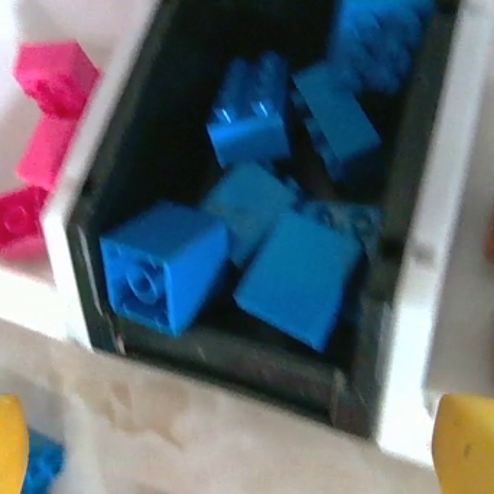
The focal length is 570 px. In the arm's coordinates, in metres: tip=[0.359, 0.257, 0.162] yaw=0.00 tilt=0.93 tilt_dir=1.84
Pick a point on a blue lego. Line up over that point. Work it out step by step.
Blue lego: at (166, 257)
Where the gripper would land: (354, 450)
Error right in the image: about -0.050 m
Error up in the image: about 0.062 m
Image right, in the arm's axes = (cos(yaw), sin(yaw)) = (cos(0.00), sin(0.00)) = (1.000, 0.000)
Image up, in the arm's axes = (-sin(yaw), cos(yaw)) = (0.000, 1.000)
Move = error right * image right + error up * image up = -0.050 * (1.000, 0.000) + 0.062 * (0.000, 1.000) = (-0.050, 0.062) m
Goal = tip + move = (0.359, 0.257) + (-0.050, 0.062) = (0.309, 0.319) m
Distance to move = sqrt((-0.050)^2 + 0.062^2) = 0.080 m
Lined up already (within 0.02 m)? 0.080 >= 0.02, so no
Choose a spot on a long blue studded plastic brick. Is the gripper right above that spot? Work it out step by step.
Long blue studded plastic brick: at (247, 130)
Where the gripper would land: (354, 450)
Error right in the image: about -0.025 m
Error up in the image: about 0.122 m
Image right, in the arm's axes = (cos(yaw), sin(yaw)) = (cos(0.00), sin(0.00)) = (1.000, 0.000)
Image up, in the arm's axes = (-sin(yaw), cos(yaw)) = (0.000, 1.000)
Move = error right * image right + error up * image up = -0.025 * (1.000, 0.000) + 0.122 * (0.000, 1.000) = (-0.025, 0.122) m
Goal = tip + move = (0.359, 0.257) + (-0.025, 0.122) = (0.334, 0.379) m
Distance to move = sqrt((-0.025)^2 + 0.122^2) = 0.125 m
Lined up (within 0.02 m)? 0.125 >= 0.02, so no
